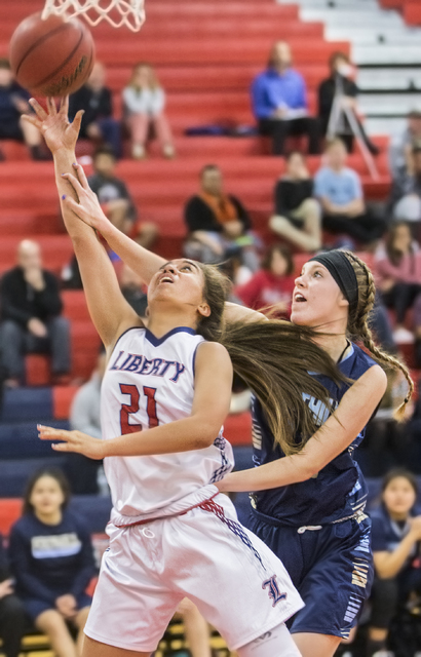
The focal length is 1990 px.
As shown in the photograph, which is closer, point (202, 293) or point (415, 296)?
point (202, 293)

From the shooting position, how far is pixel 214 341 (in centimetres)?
652

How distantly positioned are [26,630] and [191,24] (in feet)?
41.6

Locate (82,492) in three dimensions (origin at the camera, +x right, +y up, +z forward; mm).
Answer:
(-815, -1044, 12714)

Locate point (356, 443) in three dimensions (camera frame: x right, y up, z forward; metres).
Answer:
(0.49, -0.38, 6.64)

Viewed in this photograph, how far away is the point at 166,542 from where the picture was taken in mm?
5752

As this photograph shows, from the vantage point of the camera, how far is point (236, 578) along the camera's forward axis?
572cm

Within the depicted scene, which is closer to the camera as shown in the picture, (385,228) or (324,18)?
(385,228)

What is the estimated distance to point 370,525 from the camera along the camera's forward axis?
6770 mm

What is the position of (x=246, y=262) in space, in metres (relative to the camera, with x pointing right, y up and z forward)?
(0.29, 0.53, 15.87)

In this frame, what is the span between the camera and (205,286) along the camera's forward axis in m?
6.43

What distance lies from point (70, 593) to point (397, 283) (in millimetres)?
5793

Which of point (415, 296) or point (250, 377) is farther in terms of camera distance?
point (415, 296)

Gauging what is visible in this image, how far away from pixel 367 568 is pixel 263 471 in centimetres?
58

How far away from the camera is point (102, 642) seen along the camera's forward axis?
5.83 metres

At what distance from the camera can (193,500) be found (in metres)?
5.85

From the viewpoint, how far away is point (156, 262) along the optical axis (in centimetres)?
705

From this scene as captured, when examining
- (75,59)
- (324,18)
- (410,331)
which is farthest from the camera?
(324,18)

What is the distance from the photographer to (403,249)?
15789 mm

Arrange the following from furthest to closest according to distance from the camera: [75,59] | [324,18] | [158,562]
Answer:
[324,18], [75,59], [158,562]

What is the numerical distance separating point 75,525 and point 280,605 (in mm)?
5081

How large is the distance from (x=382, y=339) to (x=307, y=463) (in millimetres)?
8009

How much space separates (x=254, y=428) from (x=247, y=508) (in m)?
4.94
